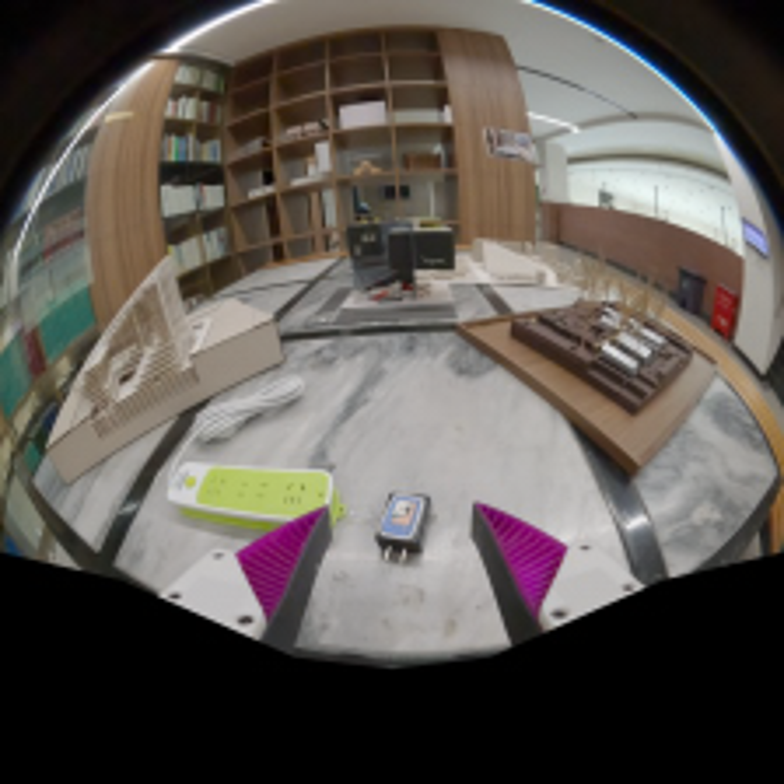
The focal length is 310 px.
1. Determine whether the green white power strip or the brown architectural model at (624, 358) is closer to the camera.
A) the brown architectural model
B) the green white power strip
B)
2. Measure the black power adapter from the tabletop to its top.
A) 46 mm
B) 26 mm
B)
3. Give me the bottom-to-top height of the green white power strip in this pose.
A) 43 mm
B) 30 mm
B)
